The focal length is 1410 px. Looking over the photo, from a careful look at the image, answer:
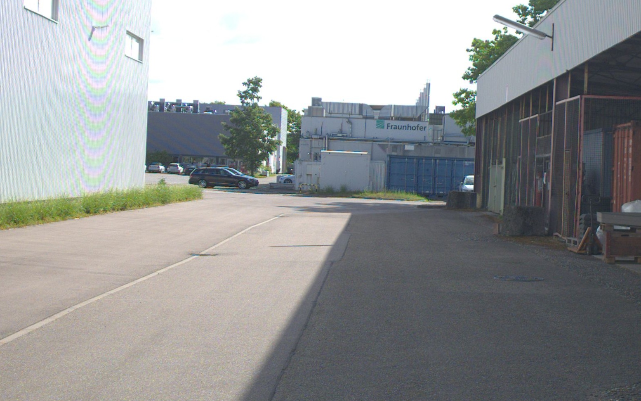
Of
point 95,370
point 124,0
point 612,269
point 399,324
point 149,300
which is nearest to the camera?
point 95,370

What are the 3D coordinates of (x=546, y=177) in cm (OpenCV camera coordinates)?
(653, -65, 4074)

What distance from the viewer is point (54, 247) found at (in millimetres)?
24680

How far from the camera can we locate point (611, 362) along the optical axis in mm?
11627

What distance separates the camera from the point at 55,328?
13.4 metres

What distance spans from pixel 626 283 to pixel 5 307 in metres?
9.00

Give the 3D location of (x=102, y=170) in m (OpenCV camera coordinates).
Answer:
(-7.70, -1.05, 49.93)

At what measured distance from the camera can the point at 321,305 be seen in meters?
15.9

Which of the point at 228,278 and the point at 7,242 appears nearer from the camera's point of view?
the point at 228,278

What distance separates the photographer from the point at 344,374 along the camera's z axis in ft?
35.1

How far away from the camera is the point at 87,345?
12.4 m

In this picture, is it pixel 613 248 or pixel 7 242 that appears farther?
pixel 613 248

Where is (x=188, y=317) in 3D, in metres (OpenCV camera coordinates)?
(-1.35, 1.19, 14.46)

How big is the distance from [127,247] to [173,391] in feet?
54.2

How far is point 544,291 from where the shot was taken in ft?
60.3

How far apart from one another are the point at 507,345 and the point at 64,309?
16.7 feet

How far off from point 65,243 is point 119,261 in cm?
388

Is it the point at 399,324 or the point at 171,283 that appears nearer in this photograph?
the point at 399,324

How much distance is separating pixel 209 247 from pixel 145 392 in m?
18.1

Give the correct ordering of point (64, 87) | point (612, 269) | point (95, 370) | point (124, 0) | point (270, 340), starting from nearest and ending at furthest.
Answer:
point (95, 370)
point (270, 340)
point (612, 269)
point (64, 87)
point (124, 0)

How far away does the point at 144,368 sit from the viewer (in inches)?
430

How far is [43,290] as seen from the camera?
1694 cm

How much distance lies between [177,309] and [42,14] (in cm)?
2648
